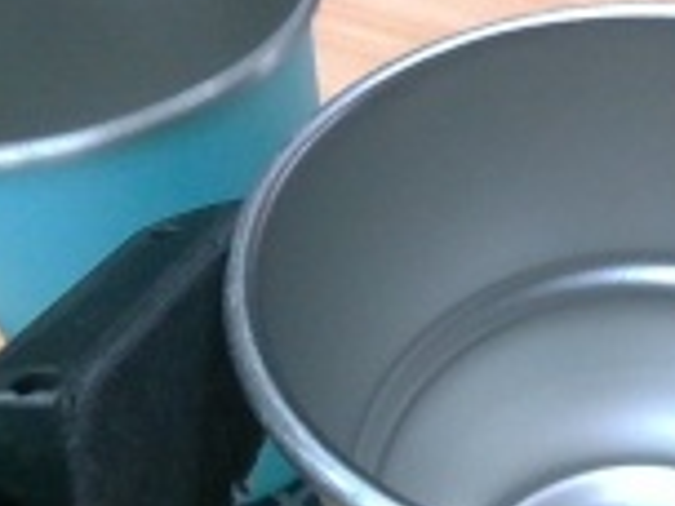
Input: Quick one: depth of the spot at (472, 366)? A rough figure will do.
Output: 12 centimetres
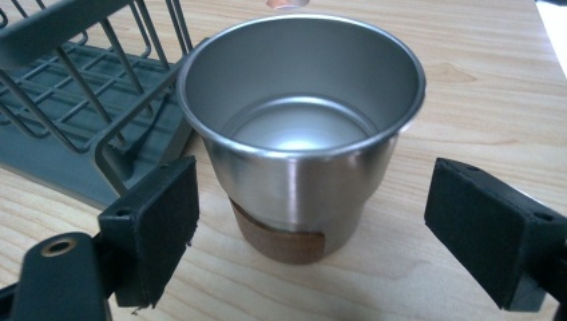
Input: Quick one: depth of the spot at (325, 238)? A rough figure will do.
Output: 12 centimetres
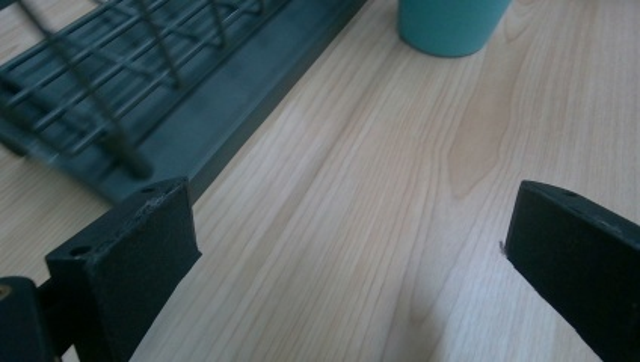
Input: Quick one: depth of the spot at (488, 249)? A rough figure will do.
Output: 14 centimetres
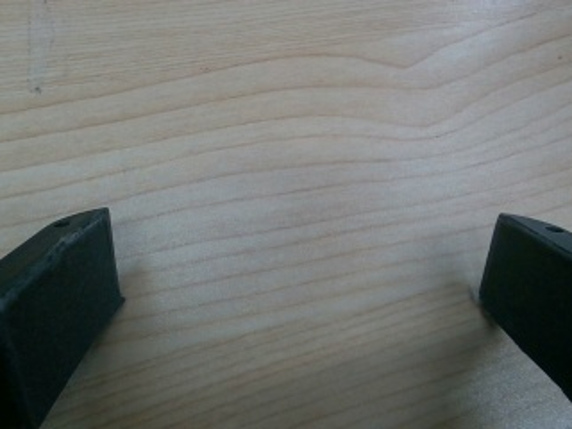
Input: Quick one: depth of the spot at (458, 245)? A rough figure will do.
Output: 11 centimetres
